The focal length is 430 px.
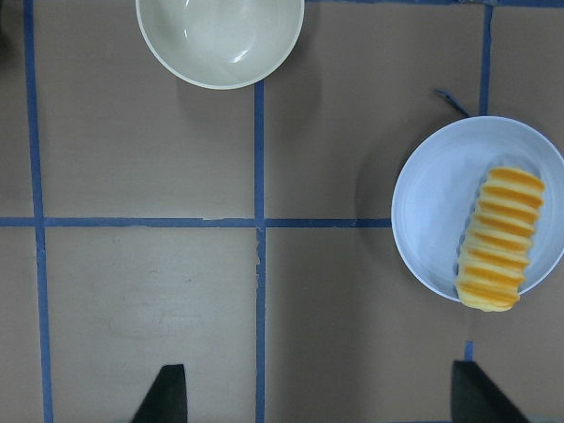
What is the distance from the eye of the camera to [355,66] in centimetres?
46.5

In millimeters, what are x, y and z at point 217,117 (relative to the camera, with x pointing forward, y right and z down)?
(465, -69, -101)

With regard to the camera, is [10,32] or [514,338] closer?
[10,32]

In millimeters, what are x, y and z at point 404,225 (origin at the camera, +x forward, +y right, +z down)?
(473, 134, 15)

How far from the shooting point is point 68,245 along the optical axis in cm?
47.3

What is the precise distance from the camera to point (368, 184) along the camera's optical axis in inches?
18.81

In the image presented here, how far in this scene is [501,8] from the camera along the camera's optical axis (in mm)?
464

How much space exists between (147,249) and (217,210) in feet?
0.291

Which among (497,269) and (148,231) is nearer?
(497,269)

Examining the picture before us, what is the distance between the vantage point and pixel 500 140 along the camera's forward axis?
46.8cm

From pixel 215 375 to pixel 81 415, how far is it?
160 millimetres

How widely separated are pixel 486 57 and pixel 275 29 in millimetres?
230

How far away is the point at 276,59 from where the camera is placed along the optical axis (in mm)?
408

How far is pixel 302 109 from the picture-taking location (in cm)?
46.7

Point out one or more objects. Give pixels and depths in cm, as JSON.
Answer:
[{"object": "bread", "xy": [498, 237], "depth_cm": 43.6}]

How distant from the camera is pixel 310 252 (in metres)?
0.482

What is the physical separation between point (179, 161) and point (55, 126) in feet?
0.441
